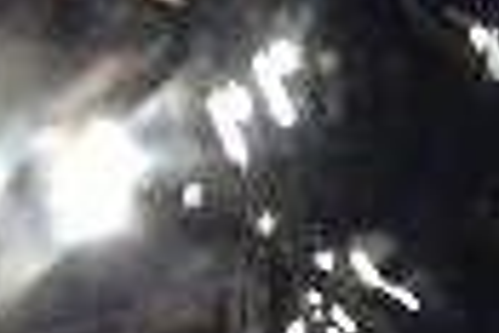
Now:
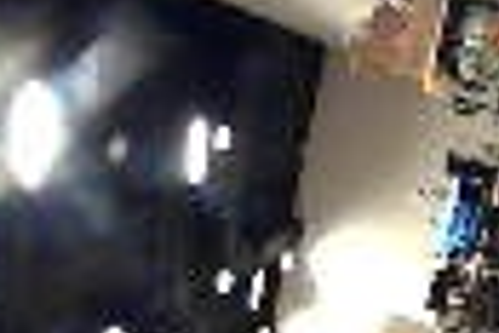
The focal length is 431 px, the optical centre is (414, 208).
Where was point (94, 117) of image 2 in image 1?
[164, 163]
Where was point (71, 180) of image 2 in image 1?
[139, 223]
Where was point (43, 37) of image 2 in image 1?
[106, 79]
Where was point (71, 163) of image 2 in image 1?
[140, 206]
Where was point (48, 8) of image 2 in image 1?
[119, 58]
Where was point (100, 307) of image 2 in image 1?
out of view
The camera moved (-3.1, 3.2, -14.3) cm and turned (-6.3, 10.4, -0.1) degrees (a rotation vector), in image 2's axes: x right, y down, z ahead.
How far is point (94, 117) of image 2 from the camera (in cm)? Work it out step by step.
In image 1: (164, 163)
Lens distortion: too large to triangulate
Depth by eye ≈ 278.2 cm
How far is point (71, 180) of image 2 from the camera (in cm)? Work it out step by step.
In image 1: (139, 223)
Lens distortion: too large to triangulate
Depth by eye ≈ 271.0 cm
